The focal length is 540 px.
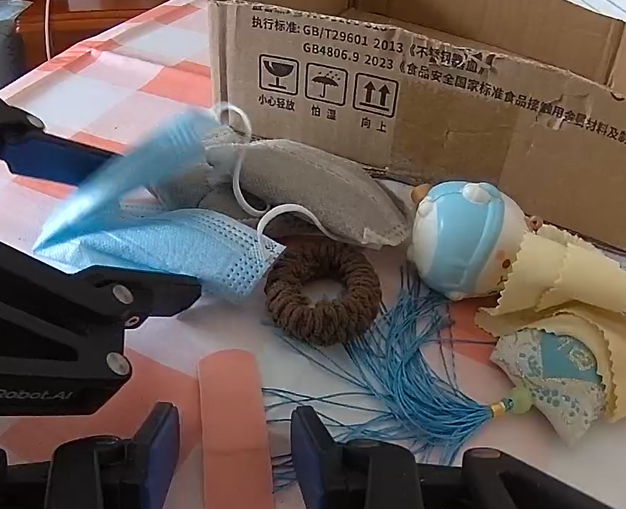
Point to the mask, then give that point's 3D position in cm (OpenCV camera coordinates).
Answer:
[174,243], at (-5.0, -0.4, 19.6)

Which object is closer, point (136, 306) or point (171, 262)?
point (136, 306)

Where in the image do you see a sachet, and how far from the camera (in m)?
(557, 391), 0.174 m

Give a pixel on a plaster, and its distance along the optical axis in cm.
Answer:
[233,442], 15.9 cm

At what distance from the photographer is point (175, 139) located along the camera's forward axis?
192mm

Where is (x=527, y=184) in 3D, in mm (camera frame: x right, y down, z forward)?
(104, -34, 249)

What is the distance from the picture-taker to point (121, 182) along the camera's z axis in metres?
0.192

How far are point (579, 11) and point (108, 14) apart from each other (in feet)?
1.778

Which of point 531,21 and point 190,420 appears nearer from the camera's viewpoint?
point 190,420

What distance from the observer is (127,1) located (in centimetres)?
64.7

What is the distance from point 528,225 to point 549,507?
14.7 centimetres

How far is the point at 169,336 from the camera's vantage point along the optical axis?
191mm

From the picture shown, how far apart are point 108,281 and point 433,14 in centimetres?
39.7

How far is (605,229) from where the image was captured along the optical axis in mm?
248

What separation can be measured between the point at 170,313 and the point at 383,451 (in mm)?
107

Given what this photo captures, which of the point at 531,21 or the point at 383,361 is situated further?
the point at 531,21

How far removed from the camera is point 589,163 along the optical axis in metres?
0.230

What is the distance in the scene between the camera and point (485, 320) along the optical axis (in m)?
0.212

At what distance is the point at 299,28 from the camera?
0.240 m

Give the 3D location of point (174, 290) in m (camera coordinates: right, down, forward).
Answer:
(-0.046, 0.012, 0.179)
